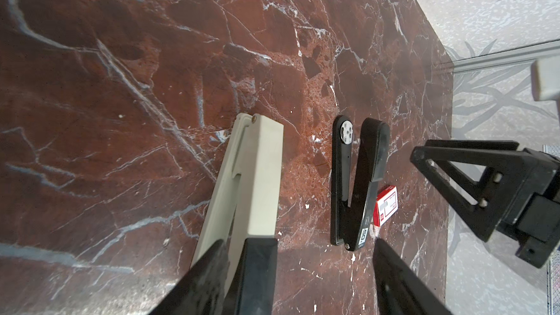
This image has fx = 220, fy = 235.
If the image were flipped horizontally, which would be further left, the staples or the beige-and-black stapler at (256, 170)?
The staples.
Sorting detections by x ascending, would the staples come before or after an object sitting exactly at the image centre?
After.
If the beige-and-black stapler at (256, 170) and the black stapler at (342, 190) got mixed up and traded places, where would the black stapler at (342, 190) sit relative to the beige-and-black stapler at (256, 170) afterward, right or left?
Left.
From the camera's perspective, if the gripper moves sideways to knock the black stapler at (342, 190) aside, is the gripper side farthest from the black stapler at (342, 190) its left or right?
Left.
If the arm drove the camera straight at either of the staples or the beige-and-black stapler at (256, 170) at the same speed, which would leave less time to stop before impact?
The beige-and-black stapler.
